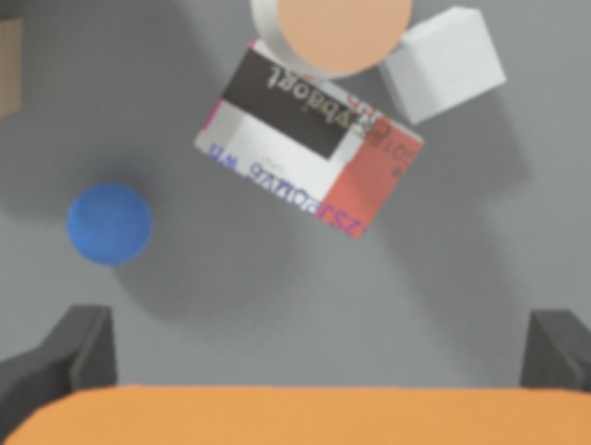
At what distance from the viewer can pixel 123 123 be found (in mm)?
288

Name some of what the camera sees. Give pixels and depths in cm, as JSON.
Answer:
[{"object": "card", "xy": [307, 140], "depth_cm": 29.3}, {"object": "ball", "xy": [110, 223], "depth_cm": 26.8}, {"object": "block", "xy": [441, 63], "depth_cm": 25.0}]

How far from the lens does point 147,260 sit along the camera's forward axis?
310 millimetres

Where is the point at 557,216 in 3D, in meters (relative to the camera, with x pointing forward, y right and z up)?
(0.310, 0.119, 0.003)

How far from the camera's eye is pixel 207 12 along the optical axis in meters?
0.274

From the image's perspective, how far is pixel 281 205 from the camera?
11.93 inches

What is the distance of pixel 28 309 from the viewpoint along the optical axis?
31.6 centimetres

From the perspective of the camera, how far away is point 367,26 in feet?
0.498

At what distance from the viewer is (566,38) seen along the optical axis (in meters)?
0.283

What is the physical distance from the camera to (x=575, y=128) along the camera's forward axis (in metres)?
0.296
